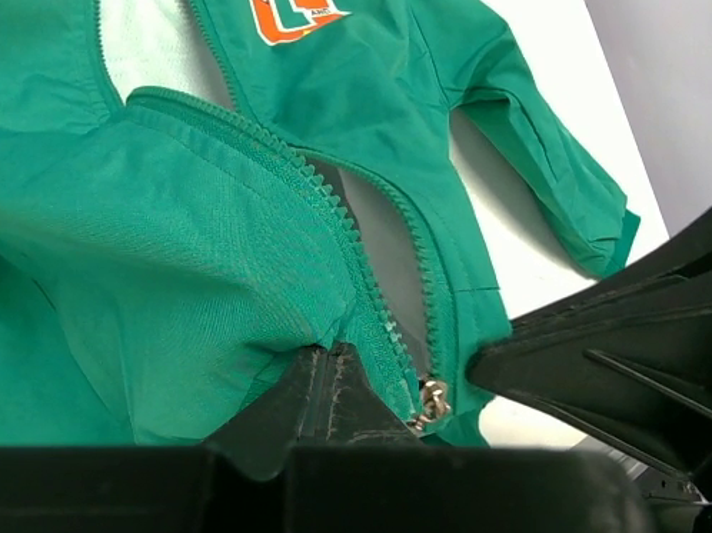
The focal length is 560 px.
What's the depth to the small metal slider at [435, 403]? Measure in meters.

0.169 m

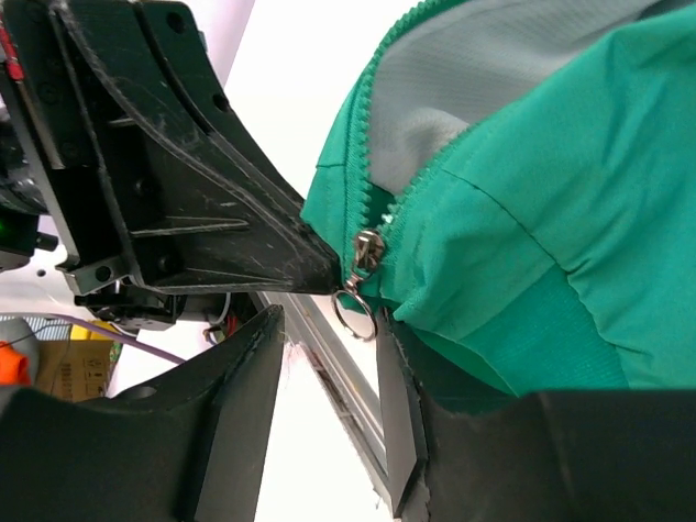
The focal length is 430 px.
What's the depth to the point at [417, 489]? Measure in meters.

0.066 m

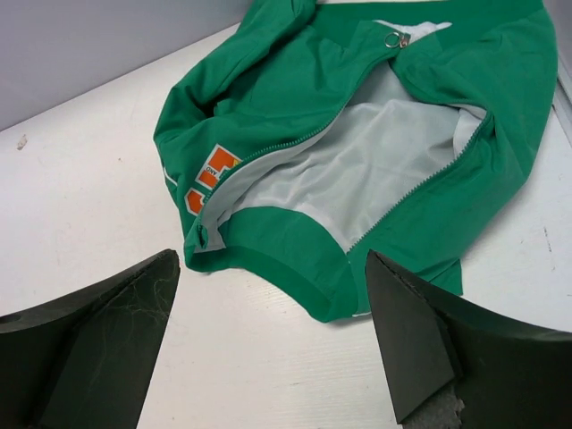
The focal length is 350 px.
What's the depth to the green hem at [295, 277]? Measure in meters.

0.414 m

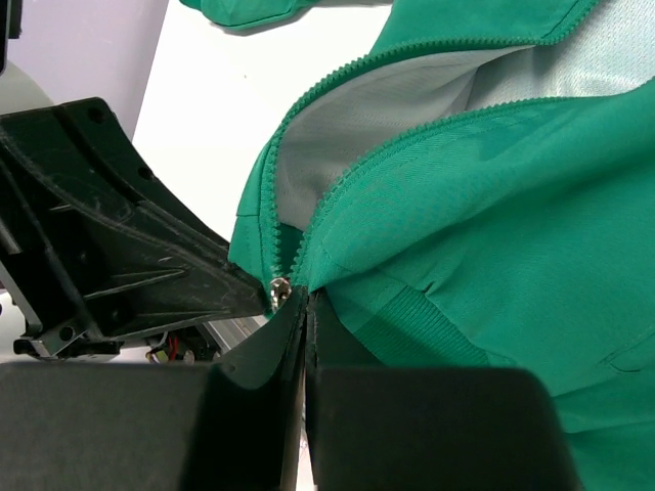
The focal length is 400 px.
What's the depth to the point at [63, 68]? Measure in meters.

0.559 m

